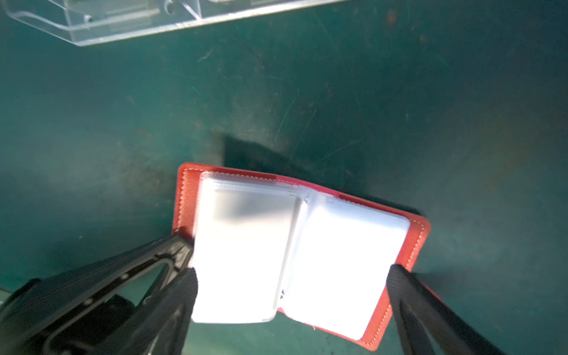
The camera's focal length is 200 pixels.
The red card holder near <190, 172> sideways from the fingers: how far?
Probably 7 cm to the left.
How much up-down offset separates the red card holder near <190, 172> from the TCP's approach line in the tool frame?
Should be 2 cm up.
What's the depth to the red card holder near <190, 172>?
Depth: 15 cm.
